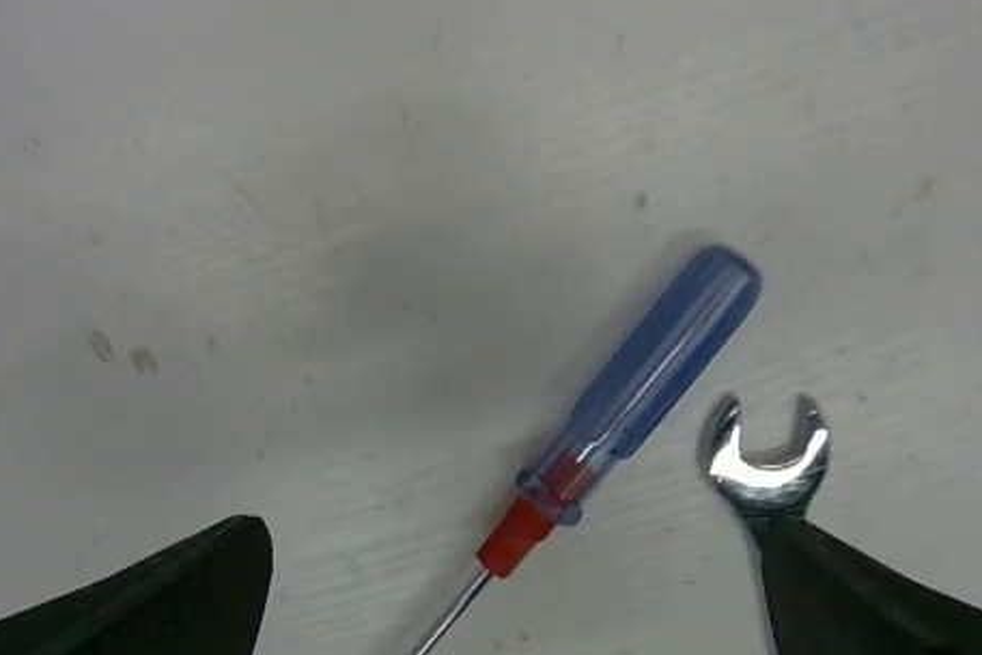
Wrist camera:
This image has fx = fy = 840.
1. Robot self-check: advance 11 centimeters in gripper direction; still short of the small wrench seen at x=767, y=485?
No
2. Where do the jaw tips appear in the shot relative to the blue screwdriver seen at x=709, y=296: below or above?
Below
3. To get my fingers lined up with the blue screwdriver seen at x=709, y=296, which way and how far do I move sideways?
Right: 4.4 centimeters
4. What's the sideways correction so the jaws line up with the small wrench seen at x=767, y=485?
Right: 6.4 centimeters
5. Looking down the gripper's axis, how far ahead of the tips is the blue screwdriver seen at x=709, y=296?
6.7 centimeters
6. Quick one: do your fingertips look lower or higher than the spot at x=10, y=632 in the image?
Higher
